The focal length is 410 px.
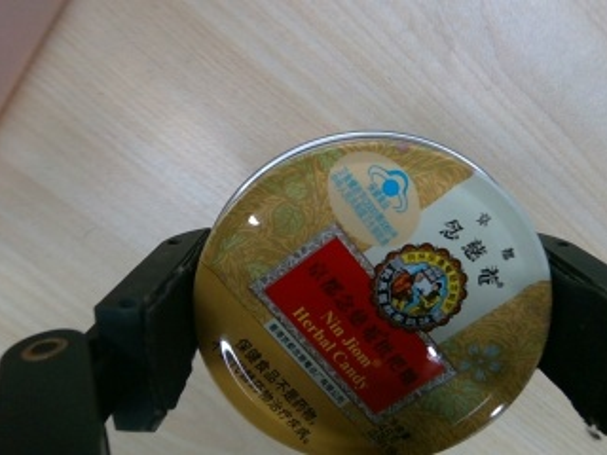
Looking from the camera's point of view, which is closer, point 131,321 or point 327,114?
point 131,321

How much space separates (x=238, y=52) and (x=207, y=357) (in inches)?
3.98

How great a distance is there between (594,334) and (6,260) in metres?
0.18

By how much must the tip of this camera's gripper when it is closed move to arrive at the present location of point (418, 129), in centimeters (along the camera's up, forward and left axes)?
(4.0, 2.7, -2.5)

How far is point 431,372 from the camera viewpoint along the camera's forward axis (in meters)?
0.07

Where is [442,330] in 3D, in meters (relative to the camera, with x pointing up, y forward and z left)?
(-0.018, 0.069, -0.024)

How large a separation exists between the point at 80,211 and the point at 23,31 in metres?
0.06

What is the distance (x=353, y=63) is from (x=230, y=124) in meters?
0.05

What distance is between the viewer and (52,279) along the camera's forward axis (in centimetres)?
16.1

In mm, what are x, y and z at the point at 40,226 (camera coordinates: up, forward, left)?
(0, 155, 96)

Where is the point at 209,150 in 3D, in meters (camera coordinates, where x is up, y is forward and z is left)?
(0.027, 0.145, 0.032)

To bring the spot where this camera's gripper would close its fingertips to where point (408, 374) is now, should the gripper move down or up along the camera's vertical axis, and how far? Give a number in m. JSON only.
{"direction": "down", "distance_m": 0.020}

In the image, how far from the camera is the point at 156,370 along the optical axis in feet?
0.21

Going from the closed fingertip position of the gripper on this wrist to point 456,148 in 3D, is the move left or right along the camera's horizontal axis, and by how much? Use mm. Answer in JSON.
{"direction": "right", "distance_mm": 38}

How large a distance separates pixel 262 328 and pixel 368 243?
0.02 m

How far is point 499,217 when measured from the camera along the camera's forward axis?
2.56 inches

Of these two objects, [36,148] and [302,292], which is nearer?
[302,292]

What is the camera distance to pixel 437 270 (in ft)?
0.22

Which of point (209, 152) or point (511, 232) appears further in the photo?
point (209, 152)

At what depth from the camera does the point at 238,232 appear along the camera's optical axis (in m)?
0.07

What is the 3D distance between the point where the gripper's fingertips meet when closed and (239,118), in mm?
63

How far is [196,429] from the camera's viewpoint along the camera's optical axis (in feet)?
0.57

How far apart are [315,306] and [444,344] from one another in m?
0.02

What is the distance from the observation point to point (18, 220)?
15.5cm

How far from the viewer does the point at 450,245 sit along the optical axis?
66 millimetres
